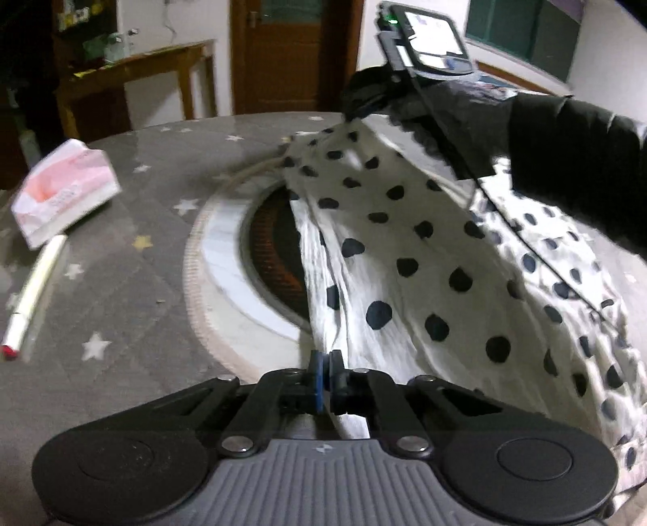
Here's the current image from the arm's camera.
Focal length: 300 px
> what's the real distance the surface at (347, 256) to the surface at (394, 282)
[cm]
4.2
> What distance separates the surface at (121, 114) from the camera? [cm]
161.9
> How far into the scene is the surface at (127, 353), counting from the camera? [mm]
167
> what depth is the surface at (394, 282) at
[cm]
21.6
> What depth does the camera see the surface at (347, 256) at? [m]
0.232
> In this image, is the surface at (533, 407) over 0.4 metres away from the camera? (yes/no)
No.
